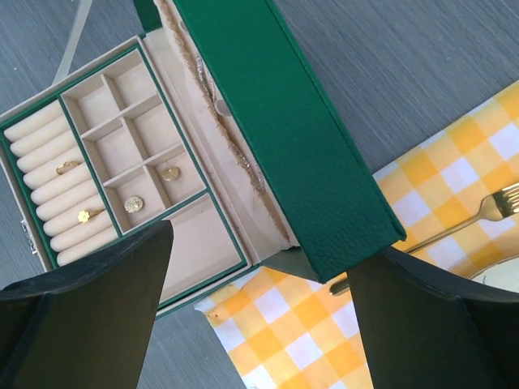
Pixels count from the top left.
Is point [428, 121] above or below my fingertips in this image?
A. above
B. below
A
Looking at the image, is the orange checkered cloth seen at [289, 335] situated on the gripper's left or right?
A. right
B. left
A
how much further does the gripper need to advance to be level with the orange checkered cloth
0.005 m.
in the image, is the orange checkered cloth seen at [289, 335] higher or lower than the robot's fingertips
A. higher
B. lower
B
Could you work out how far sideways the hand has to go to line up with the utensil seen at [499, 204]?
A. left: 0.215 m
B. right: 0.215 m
B
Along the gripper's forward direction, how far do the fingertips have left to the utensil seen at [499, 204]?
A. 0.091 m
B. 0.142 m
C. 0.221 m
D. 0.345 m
A
